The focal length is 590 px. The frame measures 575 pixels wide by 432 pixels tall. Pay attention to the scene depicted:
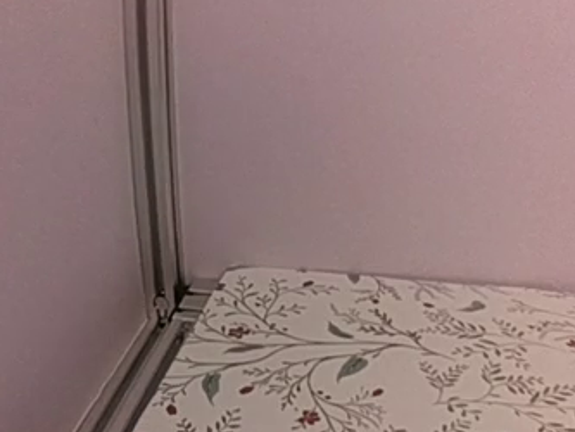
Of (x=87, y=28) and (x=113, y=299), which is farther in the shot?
(x=113, y=299)

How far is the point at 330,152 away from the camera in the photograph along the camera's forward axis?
1.595ft

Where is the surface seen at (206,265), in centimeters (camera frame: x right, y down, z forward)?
(-7.5, 4.5, 54.0)

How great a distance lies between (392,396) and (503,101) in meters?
0.249

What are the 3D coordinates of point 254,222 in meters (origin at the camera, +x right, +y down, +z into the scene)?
(-0.029, 0.005, 0.518)

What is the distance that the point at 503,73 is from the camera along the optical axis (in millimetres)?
440

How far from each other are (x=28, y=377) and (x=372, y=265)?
306mm

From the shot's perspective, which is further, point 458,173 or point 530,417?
point 458,173

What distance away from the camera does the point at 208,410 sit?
1.143ft

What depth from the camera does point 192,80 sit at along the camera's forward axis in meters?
0.479

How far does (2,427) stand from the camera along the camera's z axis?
0.291m

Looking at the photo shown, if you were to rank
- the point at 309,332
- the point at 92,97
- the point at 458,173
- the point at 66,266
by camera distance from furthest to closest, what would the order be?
the point at 458,173, the point at 309,332, the point at 92,97, the point at 66,266

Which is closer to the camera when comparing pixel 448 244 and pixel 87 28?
pixel 87 28

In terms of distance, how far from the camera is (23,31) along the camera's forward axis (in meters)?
0.305

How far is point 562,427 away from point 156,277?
362mm

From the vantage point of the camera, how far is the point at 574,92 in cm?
43.5

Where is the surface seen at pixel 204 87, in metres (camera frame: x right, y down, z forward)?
(-0.068, -0.107, 0.480)

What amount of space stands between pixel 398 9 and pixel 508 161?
0.502 feet

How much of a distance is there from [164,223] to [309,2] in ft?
0.737

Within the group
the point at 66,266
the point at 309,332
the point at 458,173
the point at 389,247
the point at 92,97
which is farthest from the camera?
the point at 389,247

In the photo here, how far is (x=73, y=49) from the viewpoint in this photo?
365mm

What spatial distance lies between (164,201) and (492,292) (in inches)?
11.61

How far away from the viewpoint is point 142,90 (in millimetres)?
465
